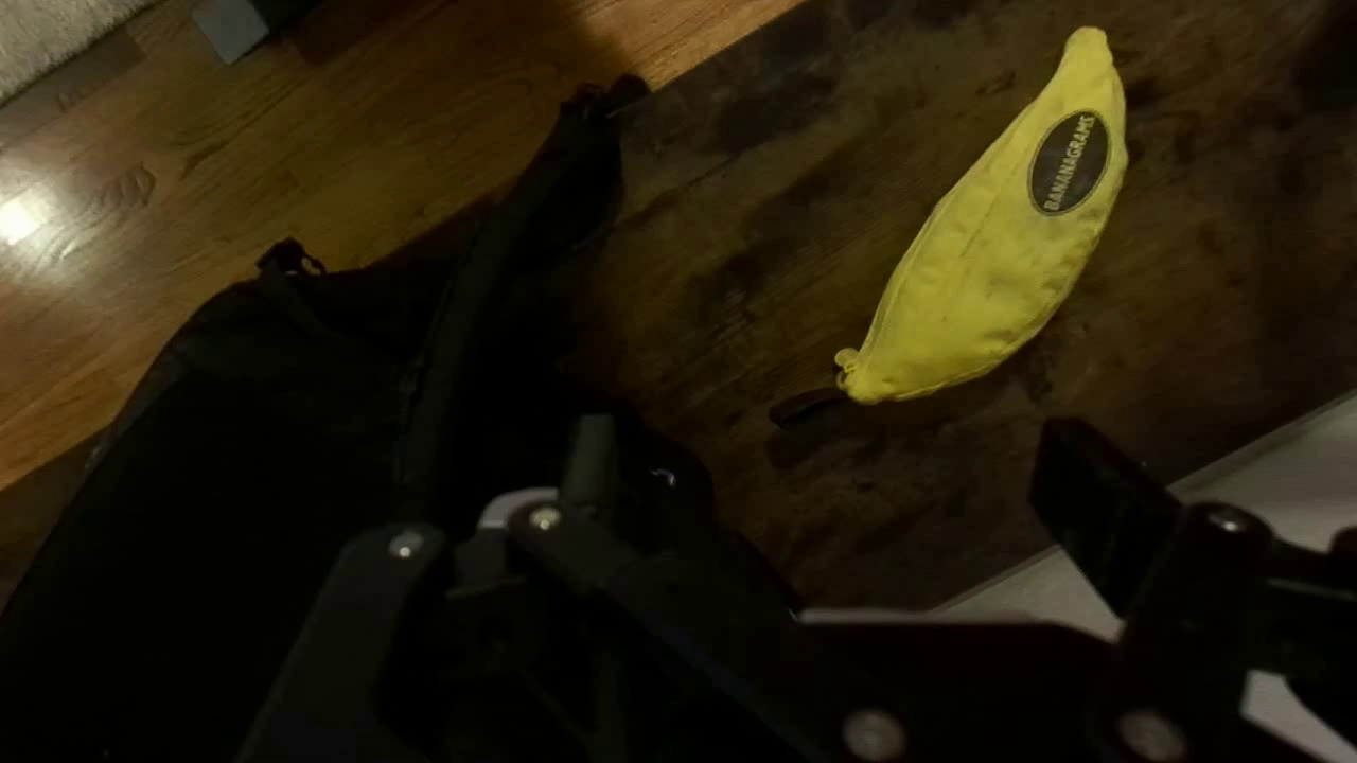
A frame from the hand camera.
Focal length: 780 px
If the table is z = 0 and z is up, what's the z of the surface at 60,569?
7.8 cm

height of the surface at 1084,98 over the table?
4.4 cm

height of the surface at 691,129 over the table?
0.0 cm

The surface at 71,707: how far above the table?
9.5 cm

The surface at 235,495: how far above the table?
7.7 cm

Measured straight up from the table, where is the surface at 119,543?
7.8 cm

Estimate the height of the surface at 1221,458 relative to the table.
0.0 cm

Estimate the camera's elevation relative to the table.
43.1 cm

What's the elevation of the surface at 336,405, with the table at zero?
7.5 cm

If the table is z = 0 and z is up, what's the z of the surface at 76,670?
9.1 cm

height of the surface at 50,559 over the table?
7.6 cm

